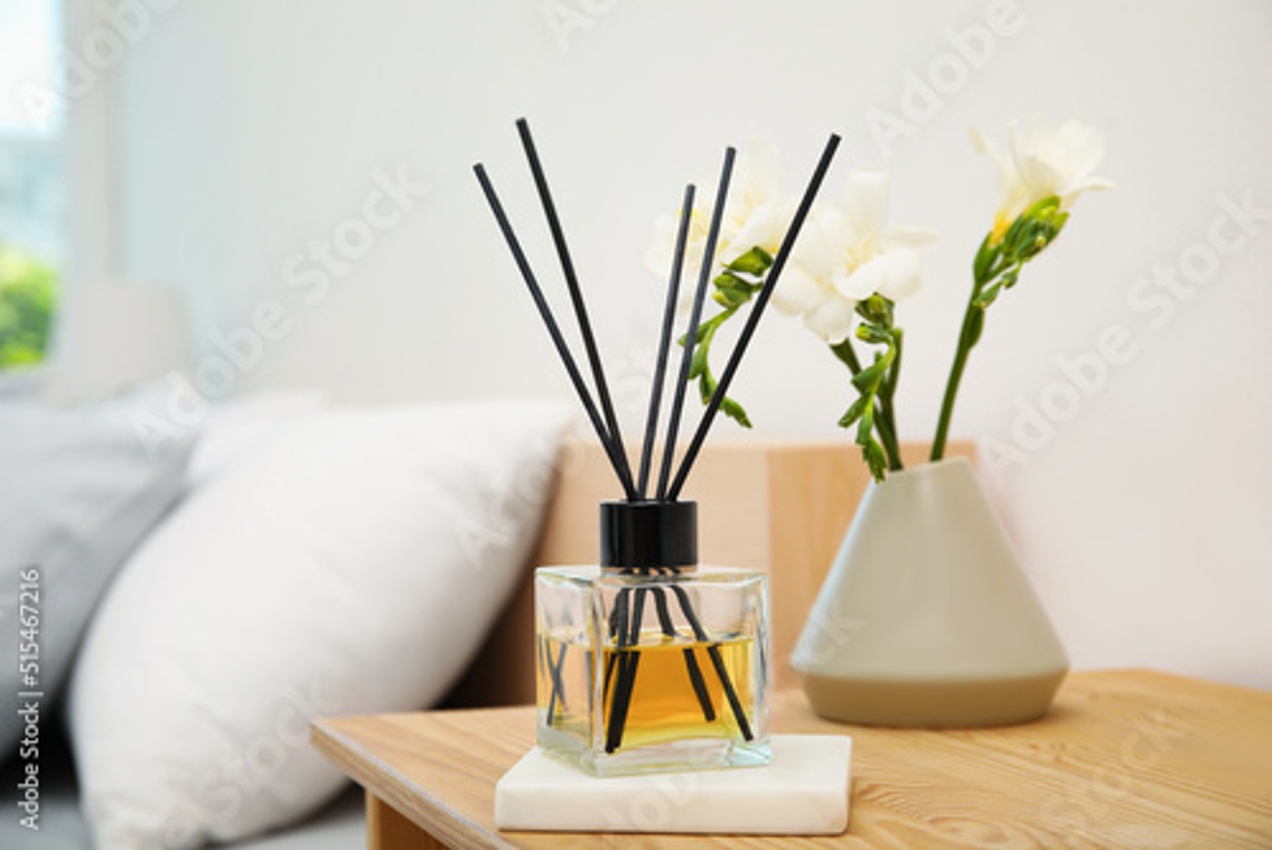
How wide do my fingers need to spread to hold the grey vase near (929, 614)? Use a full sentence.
To fit around the grey vase near (929, 614), the fingers should spread 0.101 metres.
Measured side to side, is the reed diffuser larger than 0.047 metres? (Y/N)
Y.
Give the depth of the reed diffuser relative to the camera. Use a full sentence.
The distance between the lens and the reed diffuser is 0.686 metres.
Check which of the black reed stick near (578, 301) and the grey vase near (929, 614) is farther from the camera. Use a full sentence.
From the camera's viewpoint, the farther of the black reed stick near (578, 301) and the grey vase near (929, 614) is the grey vase.
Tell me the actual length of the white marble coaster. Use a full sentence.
Along its longest axis, the white marble coaster measures 0.112 metres.
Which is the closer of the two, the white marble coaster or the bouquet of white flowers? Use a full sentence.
Between the white marble coaster and the bouquet of white flowers, the lens is nearest to the white marble coaster.
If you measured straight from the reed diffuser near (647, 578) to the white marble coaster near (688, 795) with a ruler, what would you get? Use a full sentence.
The white marble coaster near (688, 795) lies at a distance from the reed diffuser near (647, 578) of about 0.073 metres.
